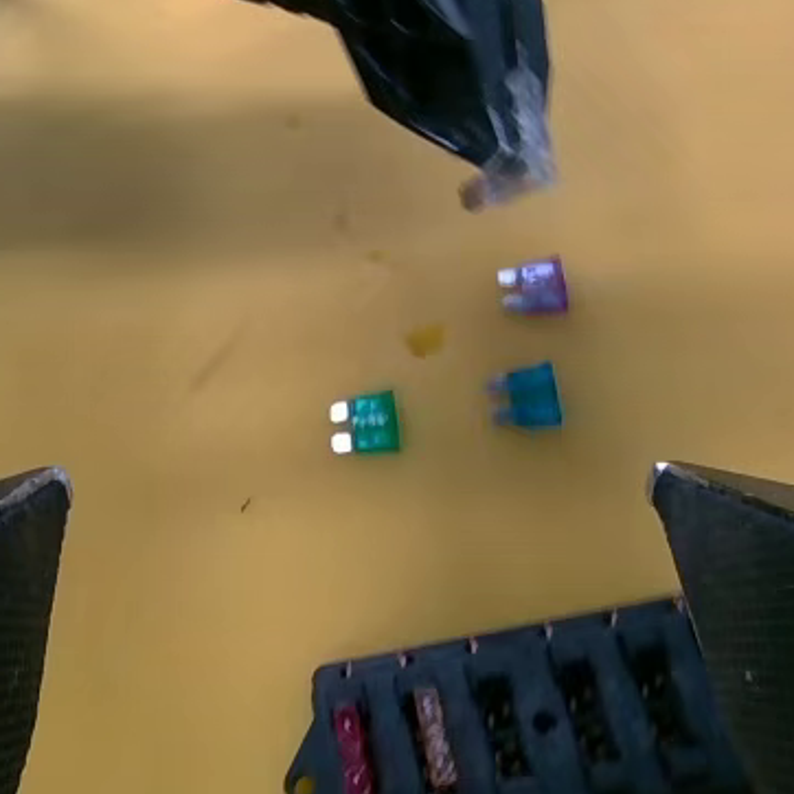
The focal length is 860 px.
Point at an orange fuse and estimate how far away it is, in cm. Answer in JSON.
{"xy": [430, 733], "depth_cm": 16.9}
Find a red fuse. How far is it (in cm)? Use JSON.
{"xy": [352, 742], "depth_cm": 16.9}
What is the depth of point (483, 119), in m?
0.131
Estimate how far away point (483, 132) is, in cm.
13.2
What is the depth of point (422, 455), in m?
0.234
